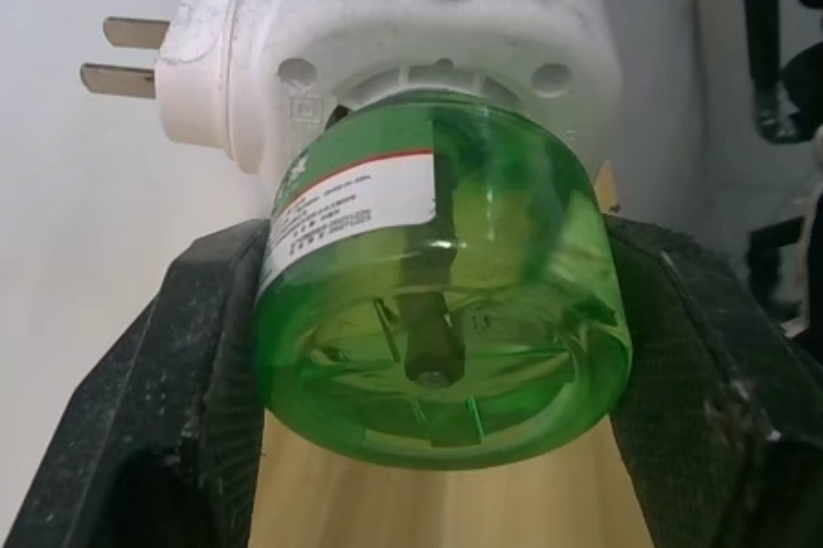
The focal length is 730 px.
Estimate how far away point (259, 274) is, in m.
0.082
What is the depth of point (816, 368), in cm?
6.4
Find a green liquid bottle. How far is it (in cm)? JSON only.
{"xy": [439, 322], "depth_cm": 7.5}
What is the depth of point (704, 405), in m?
0.064
